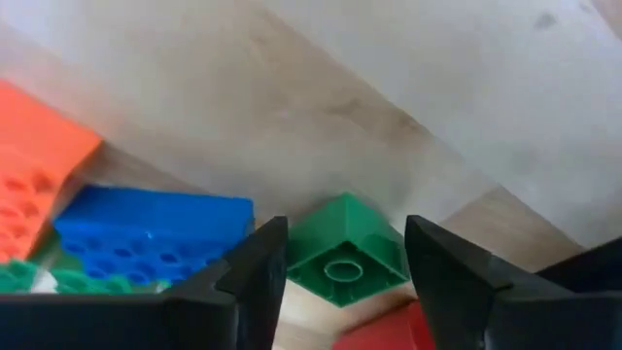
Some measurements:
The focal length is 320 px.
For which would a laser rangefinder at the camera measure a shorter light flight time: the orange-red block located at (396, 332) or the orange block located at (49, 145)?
the orange block
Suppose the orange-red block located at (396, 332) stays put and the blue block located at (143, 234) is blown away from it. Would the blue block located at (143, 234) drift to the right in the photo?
no
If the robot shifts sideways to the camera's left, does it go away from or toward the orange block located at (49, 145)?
toward
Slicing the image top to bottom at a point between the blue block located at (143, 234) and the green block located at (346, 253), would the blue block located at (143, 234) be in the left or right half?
left
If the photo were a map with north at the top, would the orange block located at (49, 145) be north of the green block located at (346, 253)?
yes
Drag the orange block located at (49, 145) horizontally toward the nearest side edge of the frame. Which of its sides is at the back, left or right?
right
